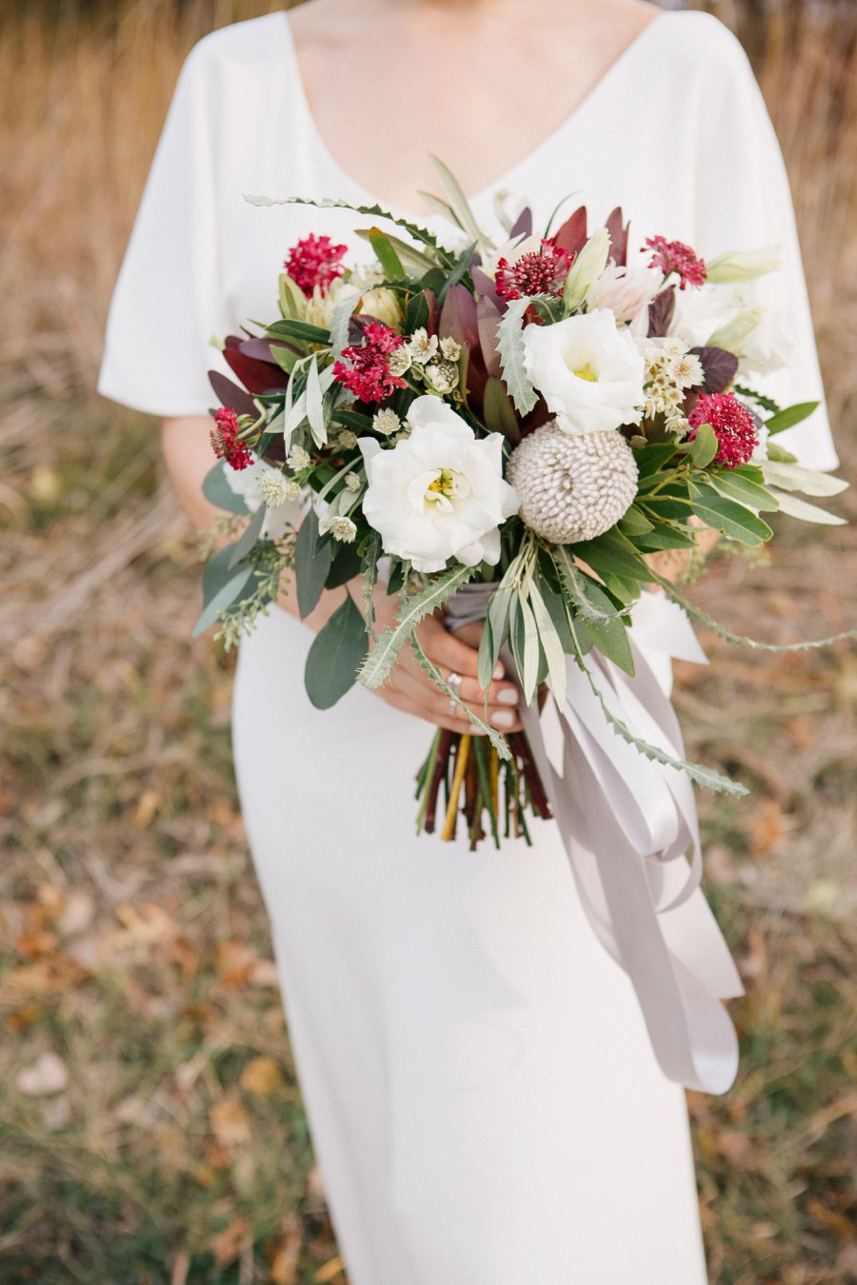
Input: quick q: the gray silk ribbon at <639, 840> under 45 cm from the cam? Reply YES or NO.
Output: NO
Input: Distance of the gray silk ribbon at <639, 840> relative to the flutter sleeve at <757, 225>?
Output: The distance is about 48.0 cm.
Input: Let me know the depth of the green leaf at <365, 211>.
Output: Close to 97.9 cm.
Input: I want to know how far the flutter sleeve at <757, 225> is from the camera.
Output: It's 125.9 cm away.
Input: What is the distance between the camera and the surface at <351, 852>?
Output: 131.4 cm, roughly.
